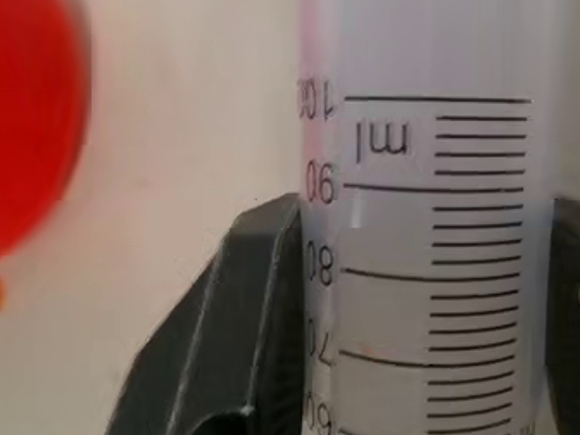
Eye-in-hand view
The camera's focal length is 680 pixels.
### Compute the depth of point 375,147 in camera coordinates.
roughly 78 mm

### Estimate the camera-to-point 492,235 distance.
roughly 77 mm

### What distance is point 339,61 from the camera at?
roughly 80 mm

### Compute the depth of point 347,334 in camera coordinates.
roughly 83 mm

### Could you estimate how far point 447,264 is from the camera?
roughly 77 mm

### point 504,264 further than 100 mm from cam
no

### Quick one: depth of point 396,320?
roughly 80 mm

